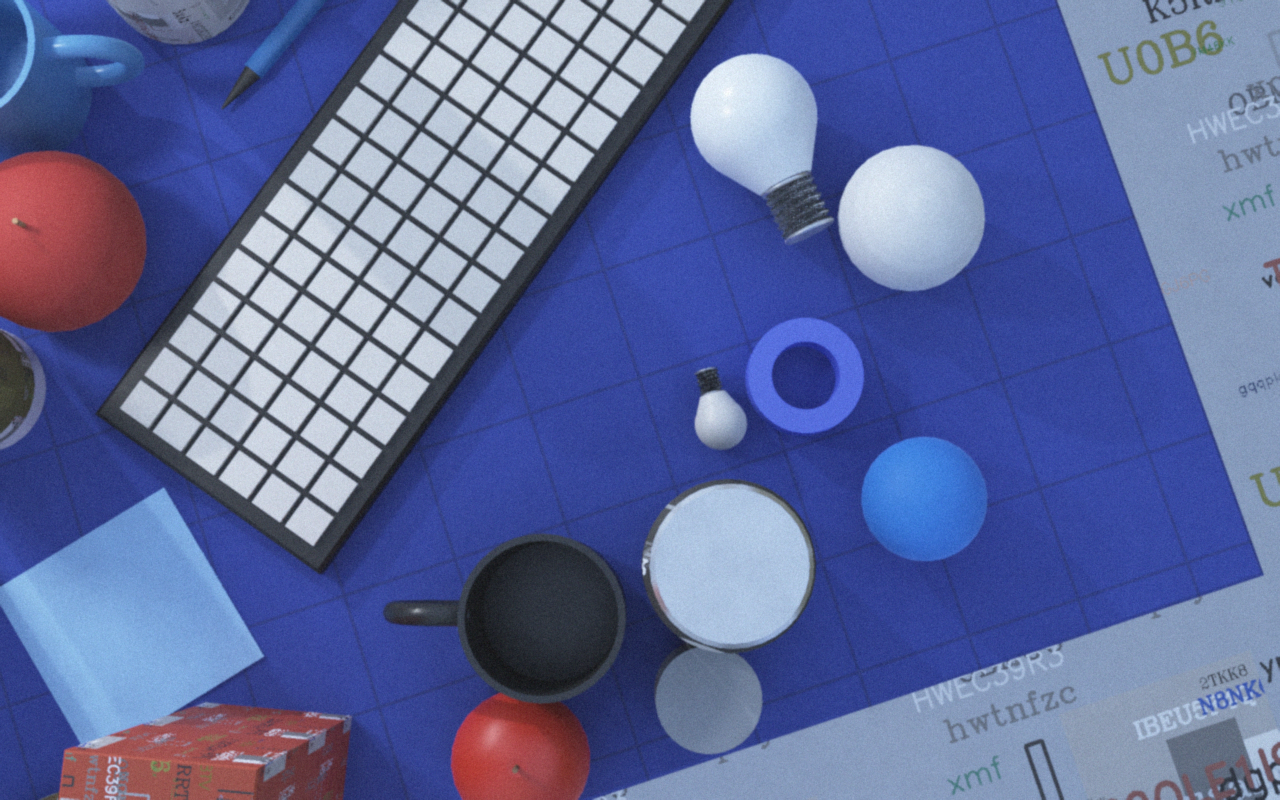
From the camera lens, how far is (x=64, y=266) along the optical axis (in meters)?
0.74

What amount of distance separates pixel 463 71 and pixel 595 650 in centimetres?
28.1

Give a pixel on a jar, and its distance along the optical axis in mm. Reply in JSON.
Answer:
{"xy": [729, 566], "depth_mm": 667}

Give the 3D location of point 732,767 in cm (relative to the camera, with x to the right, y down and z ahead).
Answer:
(7.8, 30.9, 142.5)

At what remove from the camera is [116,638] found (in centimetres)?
79.4

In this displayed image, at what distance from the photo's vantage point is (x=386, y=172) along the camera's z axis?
0.80m

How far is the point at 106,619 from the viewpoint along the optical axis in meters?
0.80

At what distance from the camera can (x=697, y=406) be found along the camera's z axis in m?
0.81

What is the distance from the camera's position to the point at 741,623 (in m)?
0.67

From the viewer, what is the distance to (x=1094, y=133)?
82.1cm

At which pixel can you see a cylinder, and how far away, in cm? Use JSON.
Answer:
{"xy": [707, 699], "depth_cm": 74.0}

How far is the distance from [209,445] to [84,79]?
183mm

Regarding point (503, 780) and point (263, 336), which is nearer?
point (503, 780)

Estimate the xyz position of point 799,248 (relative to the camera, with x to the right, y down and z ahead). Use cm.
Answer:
(7.7, -7.3, 81.5)

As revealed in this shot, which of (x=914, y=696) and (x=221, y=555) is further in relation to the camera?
(x=914, y=696)

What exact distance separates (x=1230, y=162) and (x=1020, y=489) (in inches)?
31.03

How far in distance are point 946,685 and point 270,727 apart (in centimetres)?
83.2

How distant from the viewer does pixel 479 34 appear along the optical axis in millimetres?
807
